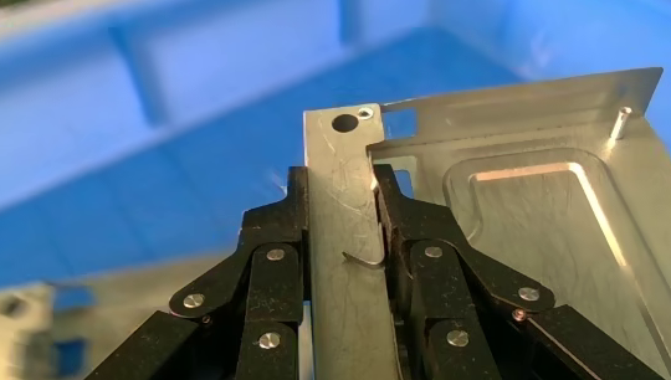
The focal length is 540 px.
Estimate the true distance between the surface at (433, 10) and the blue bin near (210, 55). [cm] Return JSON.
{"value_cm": 16.2}
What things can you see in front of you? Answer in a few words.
Metal sheet parts, blue bin, black gripper
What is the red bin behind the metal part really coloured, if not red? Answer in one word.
Blue
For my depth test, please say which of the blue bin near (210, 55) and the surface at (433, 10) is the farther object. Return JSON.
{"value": "surface at (433, 10)"}
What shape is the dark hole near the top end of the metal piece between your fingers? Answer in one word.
Round
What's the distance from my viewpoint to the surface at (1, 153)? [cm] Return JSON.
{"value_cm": 25.9}
